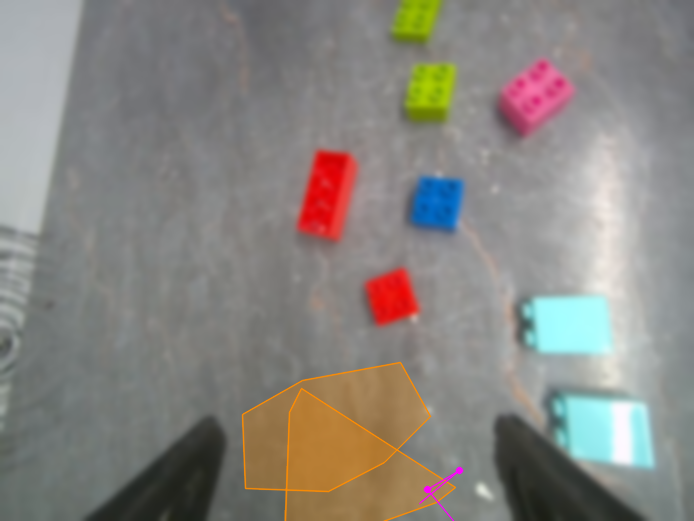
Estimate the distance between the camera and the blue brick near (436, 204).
8.1 inches
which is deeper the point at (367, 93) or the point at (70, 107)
The point at (70, 107)
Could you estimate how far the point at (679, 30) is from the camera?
7.1 inches
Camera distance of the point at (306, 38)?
11.5 inches
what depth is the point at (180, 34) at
14.3 inches
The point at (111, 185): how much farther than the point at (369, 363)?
5.7 inches
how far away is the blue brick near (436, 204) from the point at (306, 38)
8.5 inches
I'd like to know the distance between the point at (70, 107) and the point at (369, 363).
21.1 inches
